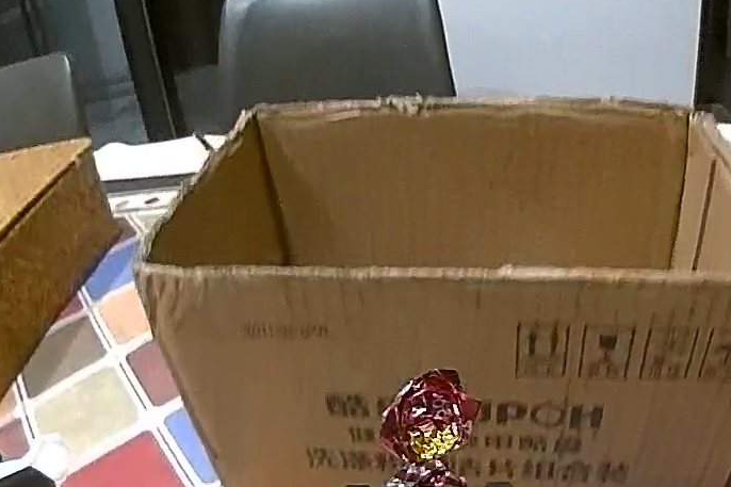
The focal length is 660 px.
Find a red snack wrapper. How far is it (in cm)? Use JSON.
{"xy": [429, 418], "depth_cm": 12.4}
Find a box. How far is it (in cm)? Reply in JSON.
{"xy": [619, 282], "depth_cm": 19.2}
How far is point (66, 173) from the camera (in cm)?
46.6
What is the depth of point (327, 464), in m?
0.274
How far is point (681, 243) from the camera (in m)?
0.332
